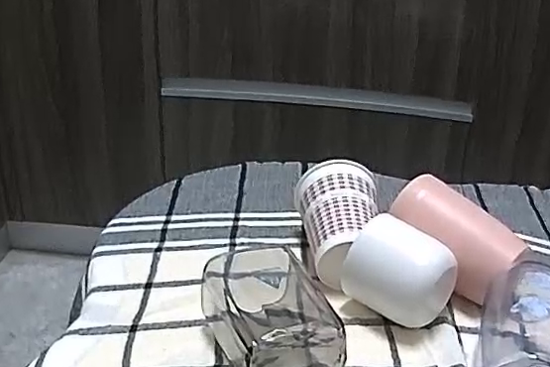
Does the pink cup at column 460, row 237 lie within pixel columns width / 2 to width?
[A] yes
[B] no
A
In normalised coordinates running from -1 at the left edge to +1 at the right edge, is the pink cup at column 460, row 237's horizontal coordinate positive or negative?
[A] positive
[B] negative
A
